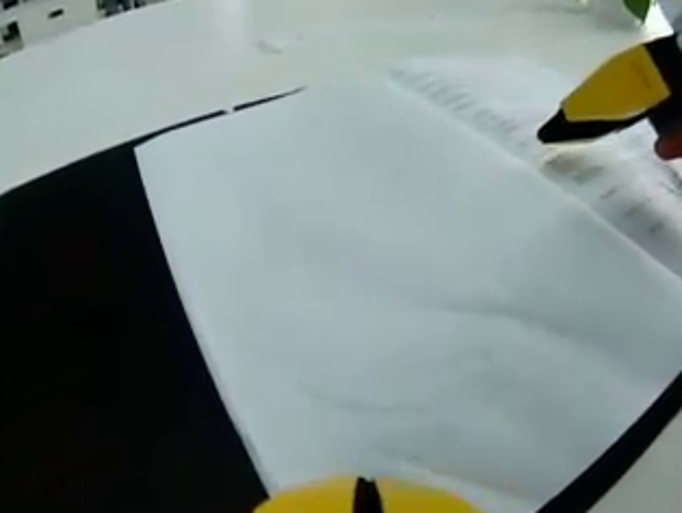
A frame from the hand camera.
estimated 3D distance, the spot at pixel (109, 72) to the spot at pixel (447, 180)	416 millimeters
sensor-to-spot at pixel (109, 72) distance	438 millimeters
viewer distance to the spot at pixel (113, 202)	235 millimeters
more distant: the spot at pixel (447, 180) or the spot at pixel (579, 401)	The spot at pixel (447, 180)
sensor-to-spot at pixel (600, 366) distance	140 millimeters
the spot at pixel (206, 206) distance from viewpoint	224 millimeters
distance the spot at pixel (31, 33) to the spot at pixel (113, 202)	2153 millimeters
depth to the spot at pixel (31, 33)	1585 millimeters
